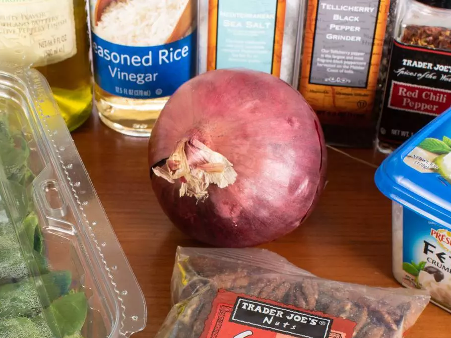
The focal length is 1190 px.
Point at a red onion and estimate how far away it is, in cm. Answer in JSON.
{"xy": [236, 158], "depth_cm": 60.4}
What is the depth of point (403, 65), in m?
0.65
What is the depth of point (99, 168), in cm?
72.7
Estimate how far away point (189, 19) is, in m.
0.69
